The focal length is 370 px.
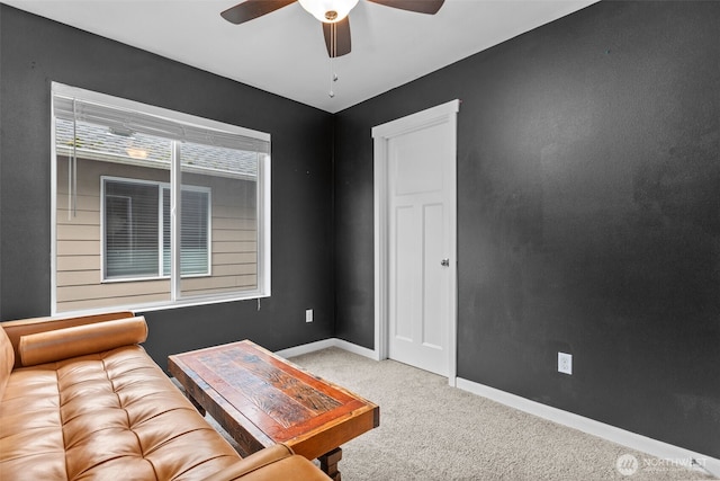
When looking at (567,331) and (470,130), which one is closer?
(567,331)

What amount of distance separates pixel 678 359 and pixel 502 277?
103cm

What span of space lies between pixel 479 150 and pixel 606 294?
50.7 inches

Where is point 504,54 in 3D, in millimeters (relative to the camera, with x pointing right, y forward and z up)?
(1034, 2623, 1328)

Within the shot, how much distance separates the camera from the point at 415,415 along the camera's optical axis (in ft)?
7.95

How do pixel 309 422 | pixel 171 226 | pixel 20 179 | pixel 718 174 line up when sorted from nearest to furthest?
1. pixel 309 422
2. pixel 718 174
3. pixel 20 179
4. pixel 171 226

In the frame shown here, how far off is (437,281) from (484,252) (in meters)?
0.58

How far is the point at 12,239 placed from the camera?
2.26 meters

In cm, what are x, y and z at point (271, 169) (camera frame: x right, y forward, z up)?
(-85, 353, 68)

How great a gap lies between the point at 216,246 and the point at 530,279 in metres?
2.57

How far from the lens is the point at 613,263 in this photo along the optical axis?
7.00ft

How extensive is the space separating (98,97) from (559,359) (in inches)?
141

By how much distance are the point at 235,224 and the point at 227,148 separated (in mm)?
689

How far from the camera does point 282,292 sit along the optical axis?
3.60 meters

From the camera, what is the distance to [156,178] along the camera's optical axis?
2.98 meters

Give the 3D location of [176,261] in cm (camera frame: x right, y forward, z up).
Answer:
(-151, 300, -17)

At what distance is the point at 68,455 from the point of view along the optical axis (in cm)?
116

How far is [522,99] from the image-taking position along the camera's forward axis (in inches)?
99.8

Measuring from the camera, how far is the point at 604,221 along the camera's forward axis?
2164 millimetres

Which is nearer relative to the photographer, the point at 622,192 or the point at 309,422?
the point at 309,422

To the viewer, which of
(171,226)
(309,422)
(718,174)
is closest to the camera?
(309,422)

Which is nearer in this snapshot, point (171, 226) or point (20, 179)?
point (20, 179)

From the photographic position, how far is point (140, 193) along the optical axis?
2.92 meters
